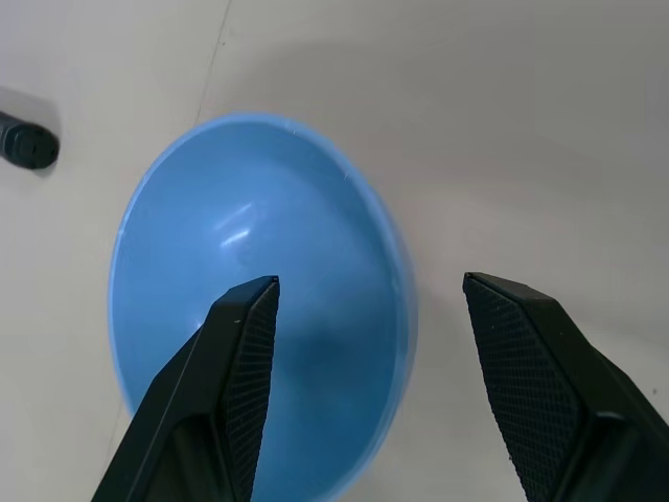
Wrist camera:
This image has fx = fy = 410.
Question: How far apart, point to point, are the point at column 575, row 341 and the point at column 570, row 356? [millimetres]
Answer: 4 millimetres

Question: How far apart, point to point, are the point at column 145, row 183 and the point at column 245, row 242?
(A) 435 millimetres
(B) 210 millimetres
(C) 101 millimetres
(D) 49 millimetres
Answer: (D)

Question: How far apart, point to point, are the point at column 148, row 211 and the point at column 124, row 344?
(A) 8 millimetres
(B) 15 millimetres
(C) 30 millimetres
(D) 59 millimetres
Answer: (D)

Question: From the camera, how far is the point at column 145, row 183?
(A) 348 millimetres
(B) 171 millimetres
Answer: (B)

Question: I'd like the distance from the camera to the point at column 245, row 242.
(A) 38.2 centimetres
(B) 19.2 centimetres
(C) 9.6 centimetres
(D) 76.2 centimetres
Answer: (B)

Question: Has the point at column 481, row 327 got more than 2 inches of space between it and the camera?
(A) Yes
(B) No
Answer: (A)

